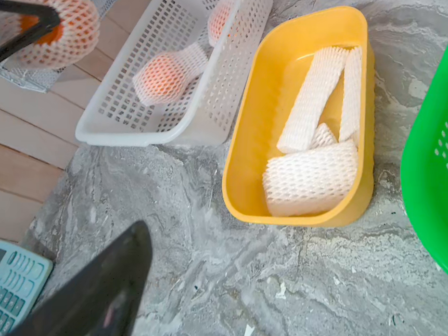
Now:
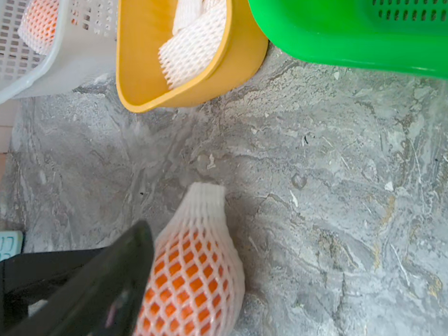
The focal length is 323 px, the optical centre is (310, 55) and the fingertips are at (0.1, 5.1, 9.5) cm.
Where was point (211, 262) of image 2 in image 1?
out of view
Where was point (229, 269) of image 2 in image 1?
out of view
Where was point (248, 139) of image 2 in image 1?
[328, 287]
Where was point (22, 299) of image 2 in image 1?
out of view
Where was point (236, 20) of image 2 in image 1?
[362, 178]
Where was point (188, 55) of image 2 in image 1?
[295, 179]
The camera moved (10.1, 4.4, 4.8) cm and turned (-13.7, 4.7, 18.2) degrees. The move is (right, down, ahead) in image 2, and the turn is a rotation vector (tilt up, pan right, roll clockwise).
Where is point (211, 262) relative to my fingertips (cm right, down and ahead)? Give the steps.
Match in image 1: out of view, so can't triangulate
Depth ≈ 23.2 cm
Right of the camera ≈ -7.1 cm
Down from the camera ≈ 13.9 cm
From the fingertips = (right, down, depth) − fingertips = (-7.1, 13.9, 23.2) − (0.1, 5.1, 9.5) = (-7.2, 8.8, 13.7) cm
Between the fingers? no
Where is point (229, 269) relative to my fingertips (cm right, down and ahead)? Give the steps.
Match in image 1: out of view, so can't triangulate
Depth ≈ 23.8 cm
Right of the camera ≈ -5.9 cm
Down from the camera ≈ 14.8 cm
From the fingertips = (right, down, depth) − fingertips = (-5.9, 14.8, 23.8) − (0.1, 5.1, 9.5) = (-6.0, 9.7, 14.3) cm
Between the fingers? no
